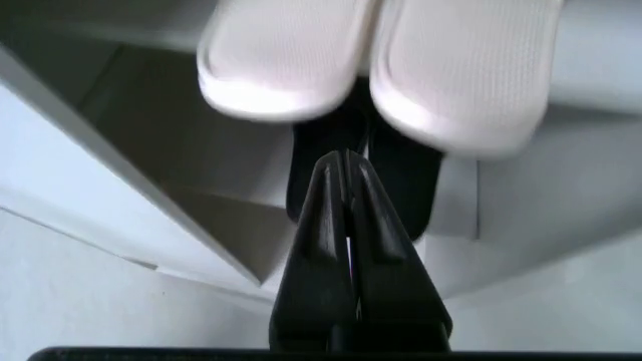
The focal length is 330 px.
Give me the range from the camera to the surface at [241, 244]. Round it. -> 57 cm.
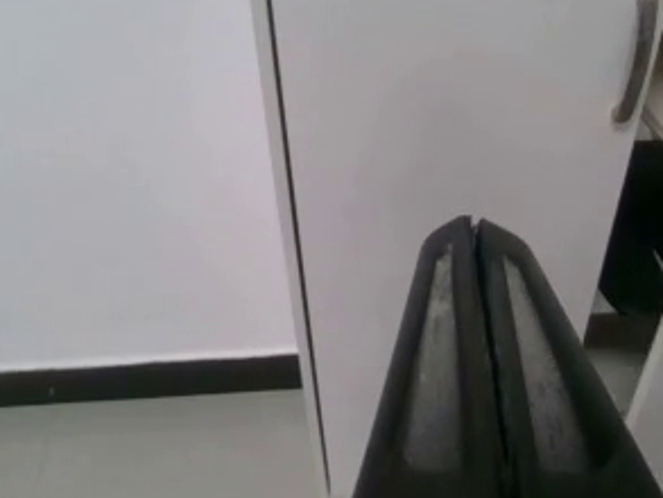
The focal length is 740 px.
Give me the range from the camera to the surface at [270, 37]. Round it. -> 41 cm.
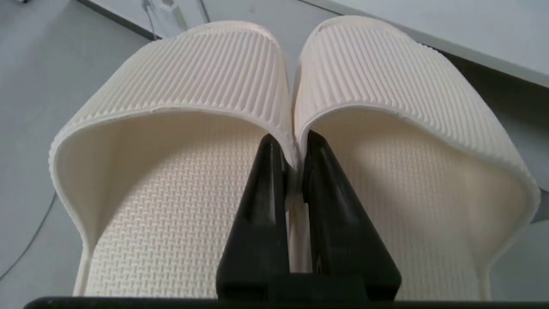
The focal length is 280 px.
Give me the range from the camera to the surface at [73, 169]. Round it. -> 19 cm.
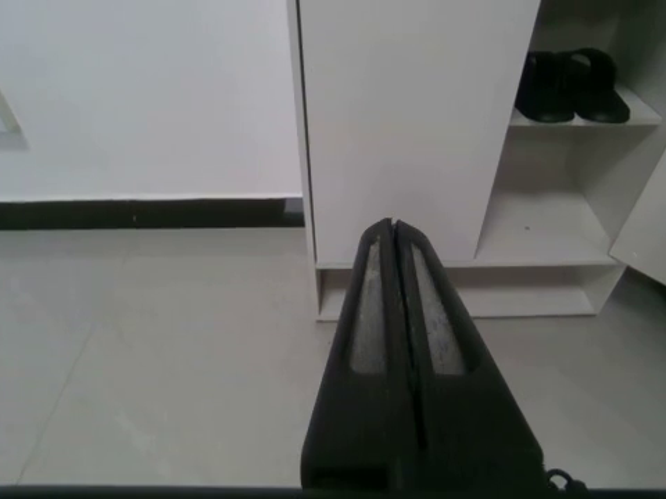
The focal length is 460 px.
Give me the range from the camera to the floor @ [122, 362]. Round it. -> 72 cm.
